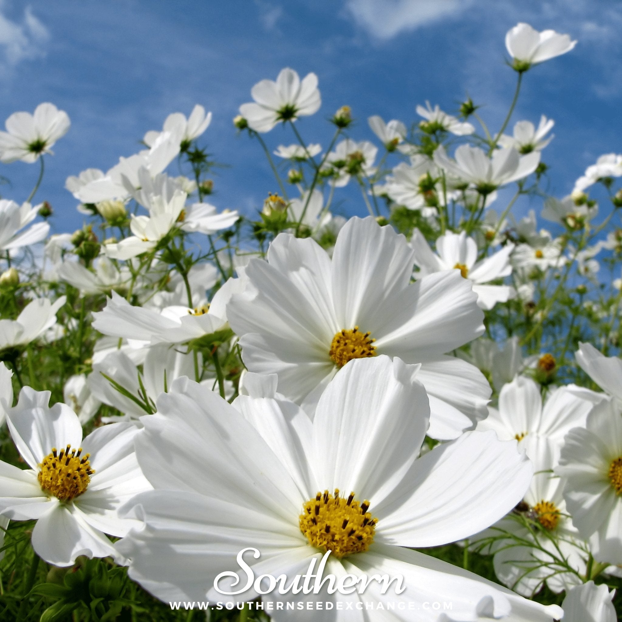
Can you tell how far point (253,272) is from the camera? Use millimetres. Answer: About 218 millimetres.
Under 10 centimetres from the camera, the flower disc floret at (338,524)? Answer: No.
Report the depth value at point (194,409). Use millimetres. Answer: About 177 millimetres.
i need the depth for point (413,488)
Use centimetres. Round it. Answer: About 19 centimetres.
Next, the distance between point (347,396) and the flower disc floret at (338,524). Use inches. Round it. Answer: About 1 inch.
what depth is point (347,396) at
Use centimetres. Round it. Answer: About 19 centimetres.
